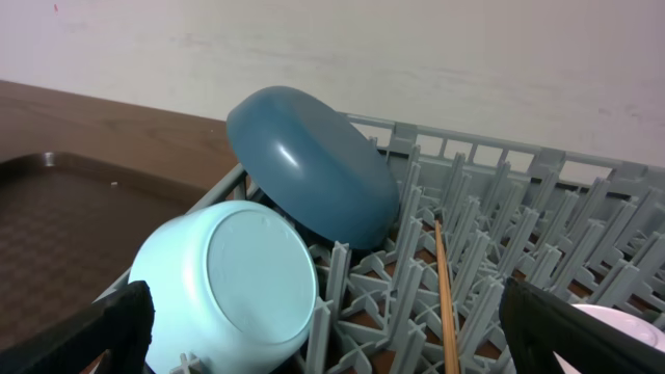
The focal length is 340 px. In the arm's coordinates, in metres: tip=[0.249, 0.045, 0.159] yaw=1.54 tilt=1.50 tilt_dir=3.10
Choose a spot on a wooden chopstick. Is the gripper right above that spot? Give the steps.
Wooden chopstick: pixel (449, 331)
Going straight down, the gripper lands: below the image
Offset right in the image ≈ 0.106 m
Offset up in the image ≈ 0.111 m
Image right, in the arm's axes = (cos(yaw), sin(yaw)) = (cos(1.54), sin(1.54)) = (0.031, 1.000)
Image up, in the arm's axes = (-sin(yaw), cos(yaw)) = (-1.000, 0.031)
Move = offset right × image right + offset up × image up = 0.106 × (0.031, 1.000) + 0.111 × (-1.000, 0.031) = (-0.108, 0.109) m
Target = tip + move = (0.249, 0.045) + (-0.108, 0.109) = (0.141, 0.154) m
Length of the move = √((-0.108)² + 0.109²) = 0.153 m
Lined up (within 0.02 m)? 0.153 ≥ 0.02, so no
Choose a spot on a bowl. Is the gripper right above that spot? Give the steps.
Bowl: pixel (224, 265)
Going straight down, the gripper lands: below the image
Offset right in the image ≈ -0.052 m
Offset up in the image ≈ 0.072 m
Image right, in the arm's axes = (cos(yaw), sin(yaw)) = (cos(1.54), sin(1.54)) = (0.031, 1.000)
Image up, in the arm's axes = (-sin(yaw), cos(yaw)) = (-1.000, 0.031)
Move = offset right × image right + offset up × image up = -0.052 × (0.031, 1.000) + 0.072 × (-1.000, 0.031) = (-0.074, -0.050) m
Target = tip + move = (0.249, 0.045) + (-0.074, -0.050) = (0.175, -0.005) m
Length of the move = √((-0.074)² + (-0.050)²) = 0.089 m
Lined up (within 0.02 m)? 0.089 ≥ 0.02, so no
